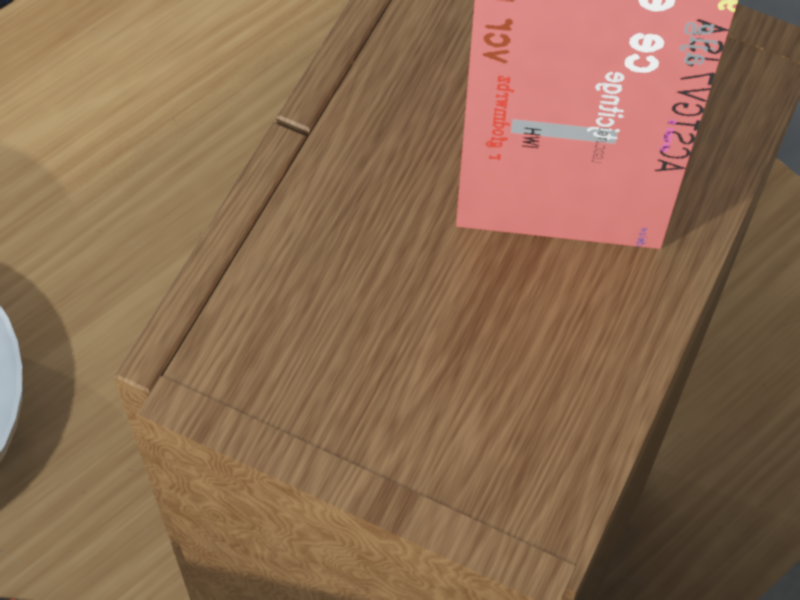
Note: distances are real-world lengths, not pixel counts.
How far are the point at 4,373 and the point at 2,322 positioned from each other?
36 millimetres

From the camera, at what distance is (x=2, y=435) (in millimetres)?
991

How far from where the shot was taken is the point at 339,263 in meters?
0.571

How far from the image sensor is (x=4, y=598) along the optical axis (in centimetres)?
96.8

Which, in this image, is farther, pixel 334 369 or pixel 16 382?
pixel 16 382

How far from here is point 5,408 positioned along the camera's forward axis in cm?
100.1

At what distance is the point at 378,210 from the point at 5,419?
1.603 ft

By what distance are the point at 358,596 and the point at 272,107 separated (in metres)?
0.600

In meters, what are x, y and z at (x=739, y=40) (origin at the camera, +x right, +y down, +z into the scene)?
(0.129, -0.099, 0.618)

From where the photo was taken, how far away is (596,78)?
0.490m

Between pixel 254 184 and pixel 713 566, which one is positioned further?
pixel 713 566

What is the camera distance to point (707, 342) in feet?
3.491

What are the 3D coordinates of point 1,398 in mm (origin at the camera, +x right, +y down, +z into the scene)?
(-248, 61, 1009)

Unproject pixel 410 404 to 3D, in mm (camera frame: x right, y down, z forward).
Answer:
(4, 35, 546)

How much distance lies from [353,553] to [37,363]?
1.766 ft

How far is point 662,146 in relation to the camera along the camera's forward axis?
518 millimetres

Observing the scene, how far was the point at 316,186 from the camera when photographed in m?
0.586

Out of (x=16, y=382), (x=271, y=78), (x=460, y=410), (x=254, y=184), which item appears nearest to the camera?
(x=460, y=410)

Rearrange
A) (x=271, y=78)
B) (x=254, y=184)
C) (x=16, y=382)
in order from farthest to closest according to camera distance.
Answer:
(x=271, y=78) > (x=16, y=382) > (x=254, y=184)

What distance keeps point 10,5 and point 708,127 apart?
724 mm

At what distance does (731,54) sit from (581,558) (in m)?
0.210

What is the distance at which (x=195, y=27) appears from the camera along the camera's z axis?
117.8cm

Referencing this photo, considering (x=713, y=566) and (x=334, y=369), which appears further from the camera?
(x=713, y=566)
